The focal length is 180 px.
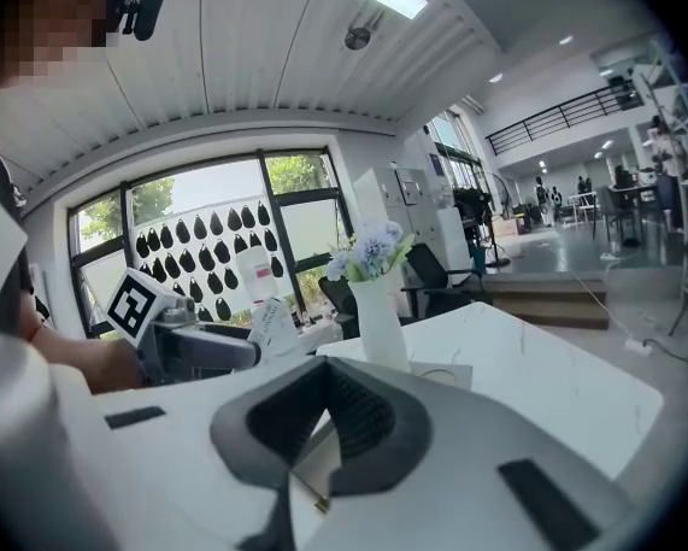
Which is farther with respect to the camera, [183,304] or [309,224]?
[309,224]

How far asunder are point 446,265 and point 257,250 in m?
2.19

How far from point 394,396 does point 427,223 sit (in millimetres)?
2308

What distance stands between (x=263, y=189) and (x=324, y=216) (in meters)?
0.83

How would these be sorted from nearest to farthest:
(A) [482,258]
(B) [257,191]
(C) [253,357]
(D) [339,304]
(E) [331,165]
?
1. (C) [253,357]
2. (D) [339,304]
3. (B) [257,191]
4. (E) [331,165]
5. (A) [482,258]

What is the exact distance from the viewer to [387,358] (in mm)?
333

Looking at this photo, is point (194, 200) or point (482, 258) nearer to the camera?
point (194, 200)

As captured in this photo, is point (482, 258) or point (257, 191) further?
point (482, 258)

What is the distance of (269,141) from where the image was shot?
5.741ft

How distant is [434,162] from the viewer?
9.724ft

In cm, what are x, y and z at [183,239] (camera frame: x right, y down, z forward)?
(-170.4, -38.0, 151.3)

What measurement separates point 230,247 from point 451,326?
2.05 metres

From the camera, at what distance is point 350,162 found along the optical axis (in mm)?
2101

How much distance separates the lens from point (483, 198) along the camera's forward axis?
2.47m

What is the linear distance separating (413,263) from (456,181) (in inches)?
150.58

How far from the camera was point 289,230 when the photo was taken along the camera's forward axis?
6.787 feet

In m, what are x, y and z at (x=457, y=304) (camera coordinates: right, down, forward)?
(0.817, 0.211, 1.207)

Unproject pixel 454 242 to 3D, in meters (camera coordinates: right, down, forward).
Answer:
(1.533, -0.437, 2.305)

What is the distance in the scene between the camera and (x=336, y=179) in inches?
90.16

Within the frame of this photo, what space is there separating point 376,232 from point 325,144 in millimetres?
2590

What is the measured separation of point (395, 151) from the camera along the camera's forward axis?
2501mm

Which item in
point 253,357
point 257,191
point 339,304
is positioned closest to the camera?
point 253,357

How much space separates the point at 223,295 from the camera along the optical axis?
1.73 metres
